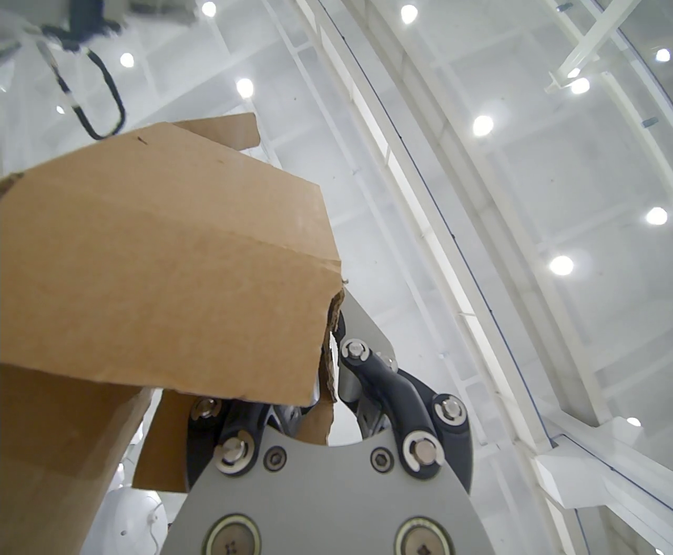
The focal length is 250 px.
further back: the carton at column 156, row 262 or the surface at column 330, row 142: The surface at column 330, row 142
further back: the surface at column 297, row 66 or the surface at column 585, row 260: The surface at column 297, row 66
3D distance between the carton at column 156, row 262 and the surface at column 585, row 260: 14.5 ft
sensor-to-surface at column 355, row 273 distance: 12.6 ft
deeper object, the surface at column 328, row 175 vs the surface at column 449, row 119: The surface at column 328, row 175
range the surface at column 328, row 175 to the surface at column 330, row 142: 1.7 ft
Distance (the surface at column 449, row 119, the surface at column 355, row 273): 7.6 ft
